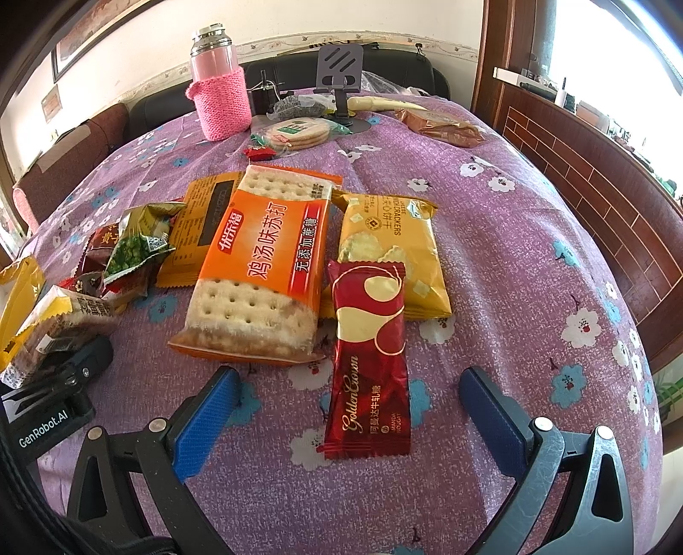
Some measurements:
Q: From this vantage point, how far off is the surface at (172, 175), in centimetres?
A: Around 23.8 cm
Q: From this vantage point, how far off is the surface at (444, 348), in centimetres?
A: Around 11.7 cm
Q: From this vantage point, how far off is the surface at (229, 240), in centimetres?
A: Around 11.6 cm
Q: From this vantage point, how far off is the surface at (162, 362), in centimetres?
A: Around 11.4 cm
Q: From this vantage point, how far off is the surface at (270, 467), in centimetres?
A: Around 8.8 cm
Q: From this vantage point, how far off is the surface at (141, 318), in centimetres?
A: Around 13.0 cm
